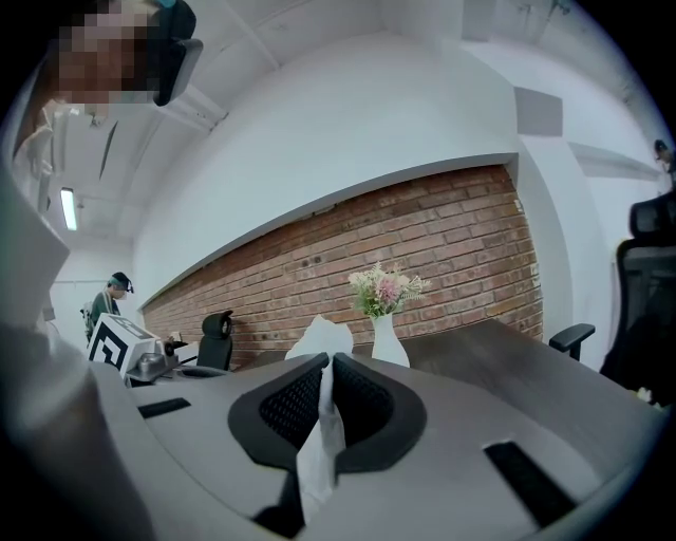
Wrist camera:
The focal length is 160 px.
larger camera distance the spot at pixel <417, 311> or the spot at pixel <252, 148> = spot at pixel <252, 148>
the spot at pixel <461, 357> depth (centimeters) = 37
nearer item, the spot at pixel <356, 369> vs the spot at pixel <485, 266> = spot at pixel <356, 369>
